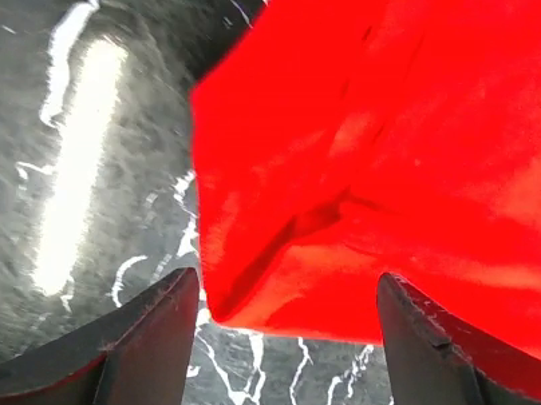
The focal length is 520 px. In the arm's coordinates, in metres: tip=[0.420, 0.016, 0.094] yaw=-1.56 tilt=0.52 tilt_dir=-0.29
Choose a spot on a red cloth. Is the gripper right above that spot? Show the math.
Red cloth: at (466, 104)
Going straight down, the gripper lands at: (258, 196)
Offset right in the picture ~ 0.088 m
Offset up in the picture ~ 0.037 m
Picture right, in the arm's axes = (cos(yaw), sin(yaw)) = (cos(-1.56), sin(-1.56)) = (0.011, -1.000)
Picture up, in the arm's axes = (-sin(yaw), cos(yaw)) = (1.000, 0.011)
Move = offset right * picture right + offset up * picture up = 0.088 * (0.011, -1.000) + 0.037 * (1.000, 0.011) = (0.038, -0.088) m
New position = tip + move = (0.420, 0.016) + (0.038, -0.088) = (0.458, -0.072) m
Length of the move = sqrt(0.038**2 + (-0.088)**2) = 0.096 m
Lined up (within 0.02 m)? 0.096 >= 0.02, so no
